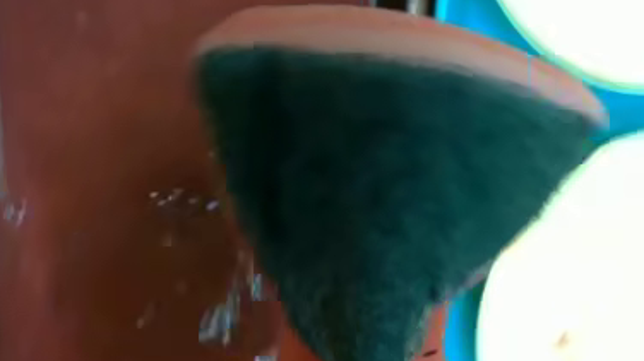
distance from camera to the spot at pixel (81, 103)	25 cm
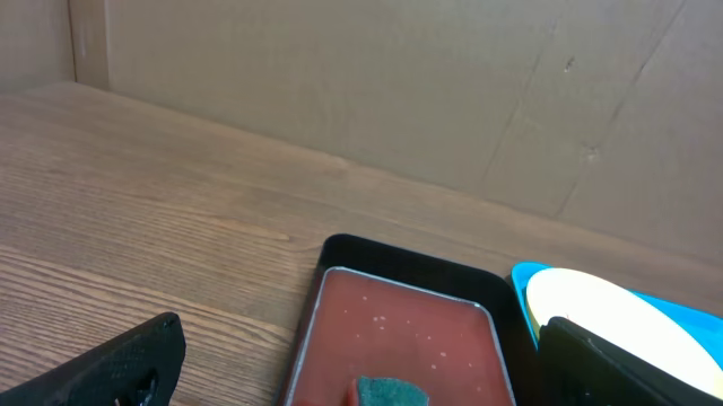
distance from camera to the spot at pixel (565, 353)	8 cm
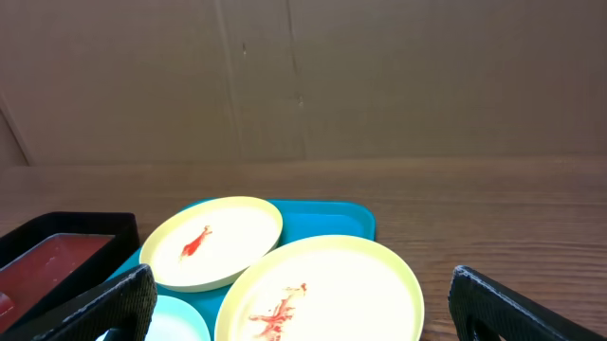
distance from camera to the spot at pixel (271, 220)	43 cm
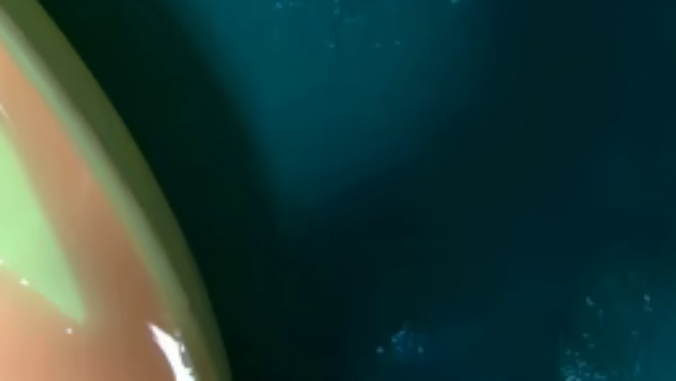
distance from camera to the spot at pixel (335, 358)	9 cm
